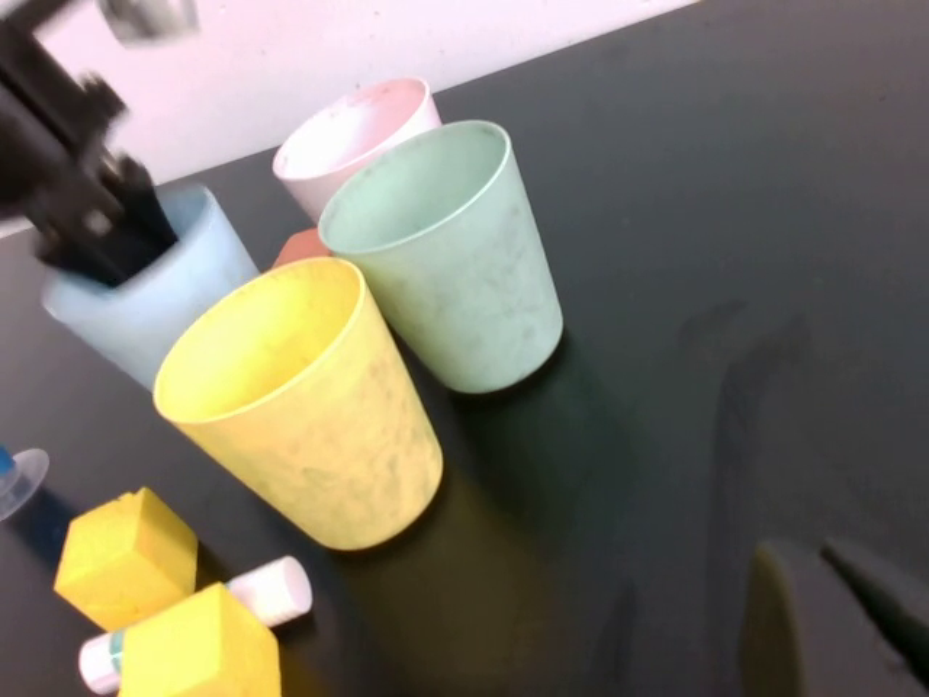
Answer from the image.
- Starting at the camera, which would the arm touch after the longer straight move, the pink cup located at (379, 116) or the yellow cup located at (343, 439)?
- the pink cup
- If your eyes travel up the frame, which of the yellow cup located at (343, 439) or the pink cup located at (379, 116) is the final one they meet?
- the pink cup
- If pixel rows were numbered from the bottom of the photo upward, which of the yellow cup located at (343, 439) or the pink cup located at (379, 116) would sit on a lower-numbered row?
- the yellow cup
